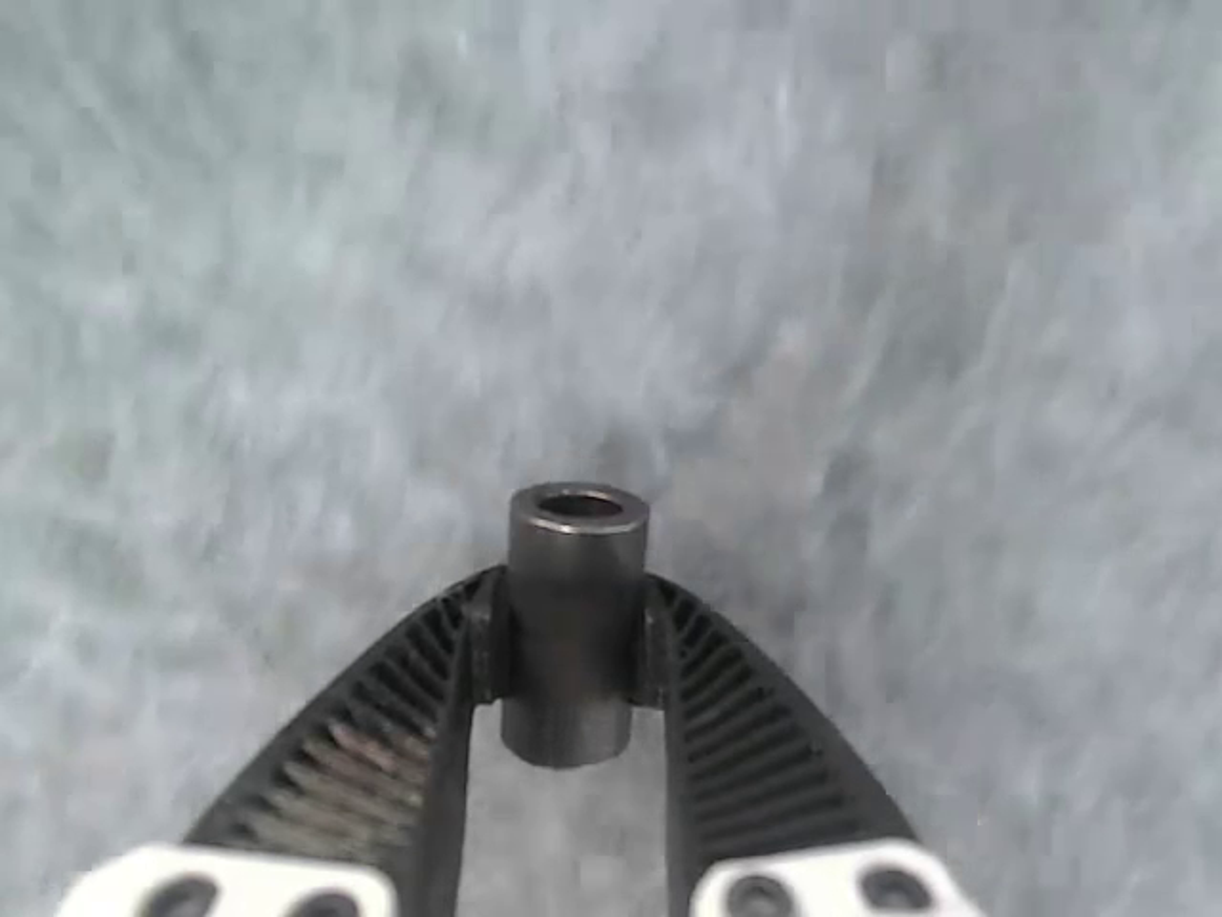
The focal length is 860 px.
- true width of the dark sleeve: 1.7 centimeters
- the dark sleeve real-world length: 3.8 centimeters
